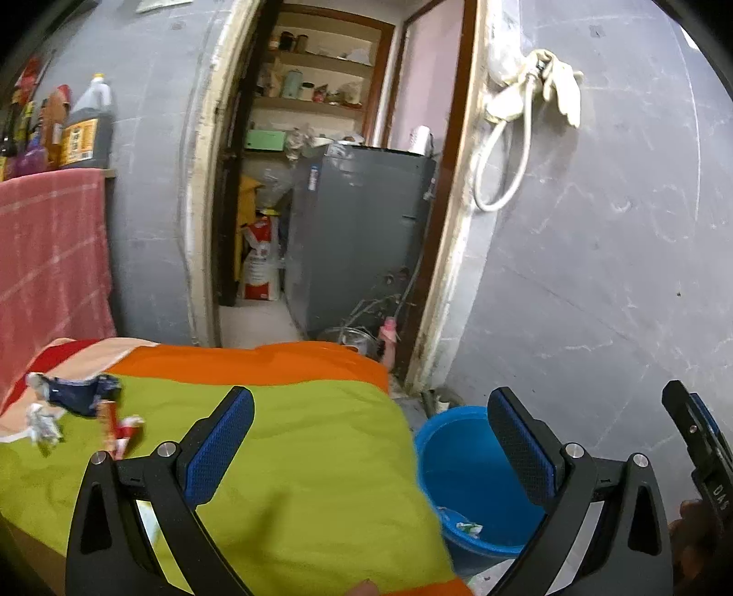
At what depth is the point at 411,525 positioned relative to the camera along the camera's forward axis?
0.488 ft

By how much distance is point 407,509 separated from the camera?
0.160m

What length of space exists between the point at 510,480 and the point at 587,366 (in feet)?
1.100

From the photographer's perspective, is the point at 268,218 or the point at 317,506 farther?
the point at 268,218

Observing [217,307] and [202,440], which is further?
[217,307]

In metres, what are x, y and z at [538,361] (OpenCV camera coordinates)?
(0.462, 0.141, 0.653)

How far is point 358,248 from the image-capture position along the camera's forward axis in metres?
1.108

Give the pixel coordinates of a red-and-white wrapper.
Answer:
(122, 428)

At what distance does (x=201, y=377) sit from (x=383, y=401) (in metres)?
0.196

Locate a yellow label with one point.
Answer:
(90, 130)

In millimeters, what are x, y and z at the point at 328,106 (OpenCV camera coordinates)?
(-270, -1363, 1524)

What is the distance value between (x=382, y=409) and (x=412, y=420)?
73.9 cm

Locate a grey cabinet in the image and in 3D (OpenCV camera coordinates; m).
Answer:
[358, 229], at (-0.040, -0.314, 1.075)

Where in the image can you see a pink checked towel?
[50,256]

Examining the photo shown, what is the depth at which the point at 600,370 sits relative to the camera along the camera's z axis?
468 millimetres

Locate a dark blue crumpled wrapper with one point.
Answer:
(84,394)

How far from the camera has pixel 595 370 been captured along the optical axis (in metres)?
0.482

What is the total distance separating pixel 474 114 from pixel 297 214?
885mm

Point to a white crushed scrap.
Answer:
(44, 423)

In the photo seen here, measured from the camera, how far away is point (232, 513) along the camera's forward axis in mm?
139

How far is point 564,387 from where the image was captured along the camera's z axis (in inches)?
22.27

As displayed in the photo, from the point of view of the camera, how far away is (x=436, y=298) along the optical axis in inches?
35.31
